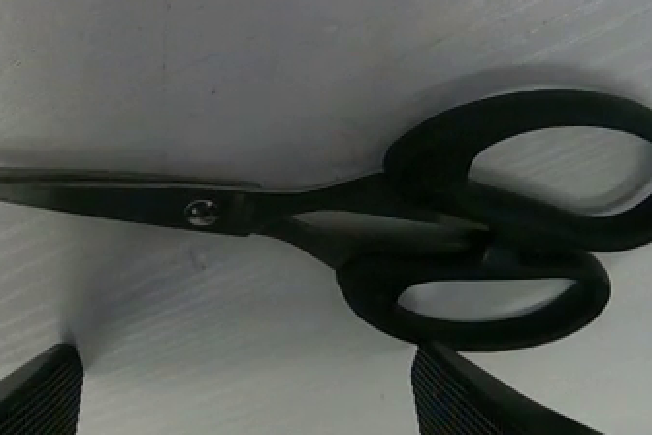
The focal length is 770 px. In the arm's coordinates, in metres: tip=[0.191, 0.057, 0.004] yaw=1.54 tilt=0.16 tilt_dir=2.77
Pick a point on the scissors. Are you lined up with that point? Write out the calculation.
Scissors: at (517, 237)
Spot straight below the gripper: (246, 339)
Offset right in the image ≈ 0.046 m
Offset up in the image ≈ 0.028 m
Image right, in the arm's axes = (cos(yaw), sin(yaw)) = (cos(1.54), sin(1.54)) = (0.031, 1.000)
Image up, in the arm's axes = (-sin(yaw), cos(yaw)) = (-1.000, 0.031)
Move = offset right · image right + offset up · image up = 0.046 · (0.031, 1.000) + 0.028 · (-1.000, 0.031) = (-0.027, 0.047) m
Target = tip + move = (0.191, 0.057) + (-0.027, 0.047) = (0.164, 0.104) m
Length of the move = √((-0.027)² + 0.047²) = 0.054 m
Lined up (within 0.02 m)? 0.054 ≥ 0.02, so no
